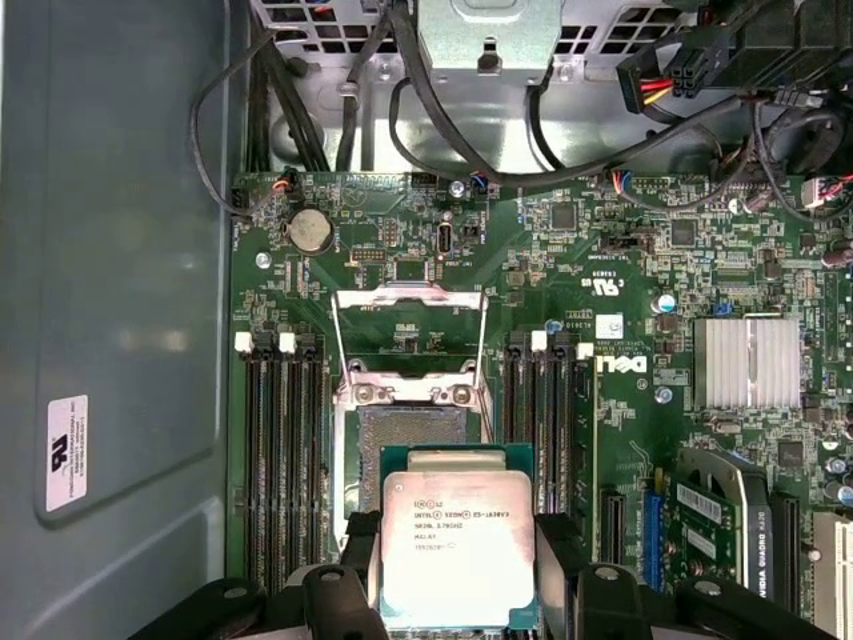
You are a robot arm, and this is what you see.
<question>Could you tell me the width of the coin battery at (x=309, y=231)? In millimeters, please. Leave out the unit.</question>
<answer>22</answer>
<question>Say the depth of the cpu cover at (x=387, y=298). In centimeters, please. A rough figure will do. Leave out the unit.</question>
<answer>26</answer>
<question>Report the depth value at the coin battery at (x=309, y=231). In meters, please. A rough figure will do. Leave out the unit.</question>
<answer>0.25</answer>
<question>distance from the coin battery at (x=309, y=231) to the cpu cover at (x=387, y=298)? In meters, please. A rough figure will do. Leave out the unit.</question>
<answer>0.05</answer>
